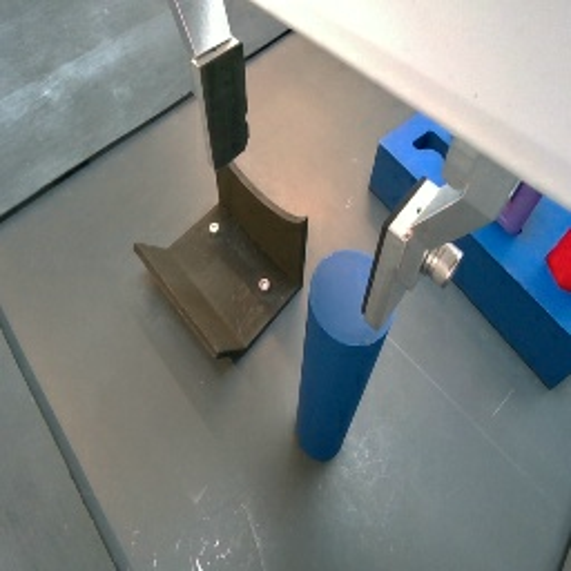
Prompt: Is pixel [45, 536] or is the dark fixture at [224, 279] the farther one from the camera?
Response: the dark fixture at [224, 279]

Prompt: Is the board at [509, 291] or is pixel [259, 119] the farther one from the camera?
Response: pixel [259, 119]

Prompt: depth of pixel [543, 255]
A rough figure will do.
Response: 30 centimeters

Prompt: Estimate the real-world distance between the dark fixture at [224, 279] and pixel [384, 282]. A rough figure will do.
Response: 23 centimeters

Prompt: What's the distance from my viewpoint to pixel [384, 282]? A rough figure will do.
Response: 13 centimeters

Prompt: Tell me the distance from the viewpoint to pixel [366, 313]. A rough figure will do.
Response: 15 centimeters

